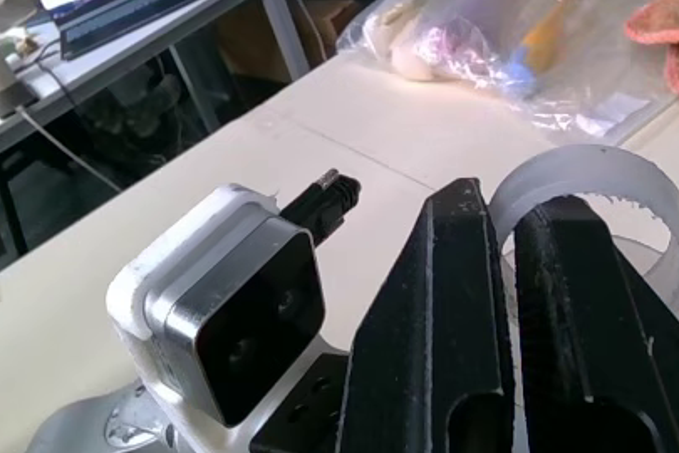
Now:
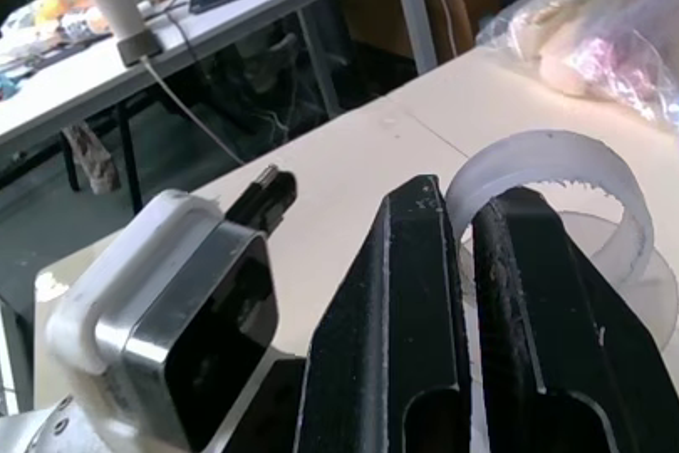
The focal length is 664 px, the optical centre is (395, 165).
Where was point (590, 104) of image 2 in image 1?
[438, 85]
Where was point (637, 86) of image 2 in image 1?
[470, 62]
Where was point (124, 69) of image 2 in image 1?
out of view
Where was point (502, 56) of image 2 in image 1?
[361, 56]
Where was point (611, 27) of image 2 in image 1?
[443, 17]
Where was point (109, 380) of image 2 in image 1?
moved
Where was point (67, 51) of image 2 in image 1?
out of view
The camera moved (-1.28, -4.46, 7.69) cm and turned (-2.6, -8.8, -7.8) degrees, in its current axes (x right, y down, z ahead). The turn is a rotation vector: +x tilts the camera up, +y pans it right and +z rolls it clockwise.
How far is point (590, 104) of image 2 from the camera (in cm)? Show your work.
In image 1: (438, 85)
Lens distortion: small
Corrected for the turn = (438, 85) rotated by (2.6, 8.8, 7.8) degrees = (556, 66)
Disparity in y = 66 - 104 = -38 px
Pixels from centre = 66 - 165 = -99 px
Depth = (focal length * move down - pixels from centre * move ahead) / disparity = (664 * (-4.46) - (-99) * 7.69) / (-38) = (-2961.44 - (-761.31)) / (-38) = -2200.13 / (-38) = 57.9 cm
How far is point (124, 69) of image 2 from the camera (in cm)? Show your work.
In image 1: out of view, so can't triangulate
Estimated depth: about 123.8 cm
